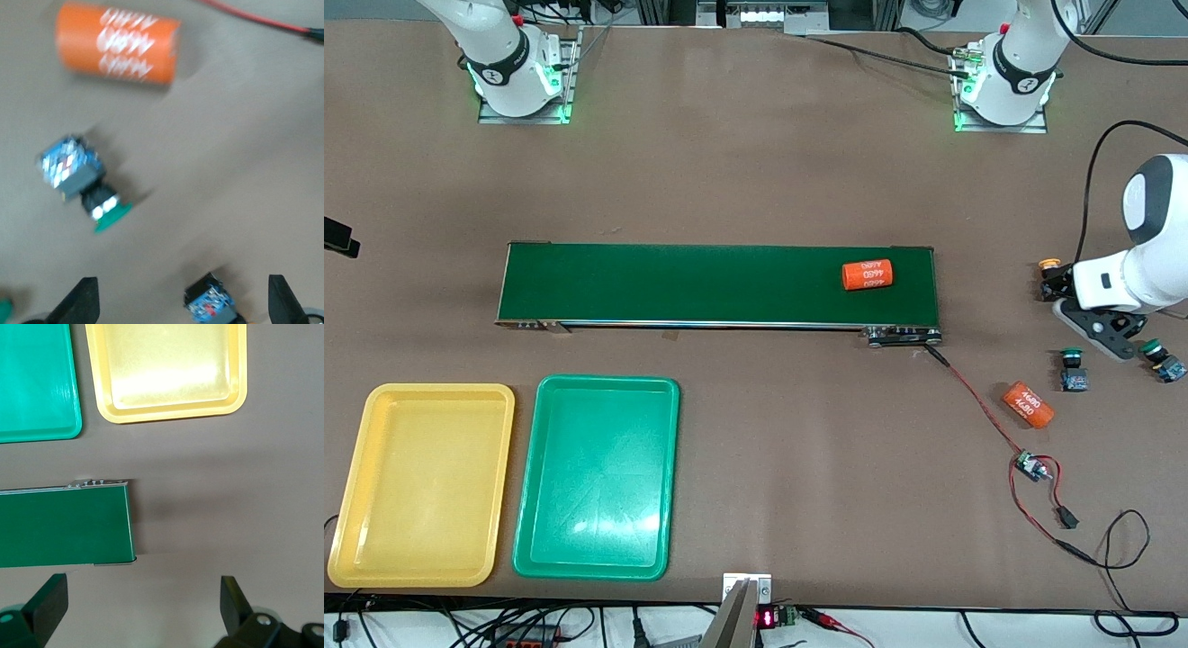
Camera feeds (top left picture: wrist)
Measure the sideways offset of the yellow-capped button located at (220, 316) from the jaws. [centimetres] right by 2.5
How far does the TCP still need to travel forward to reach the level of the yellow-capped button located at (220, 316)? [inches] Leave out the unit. 3.5
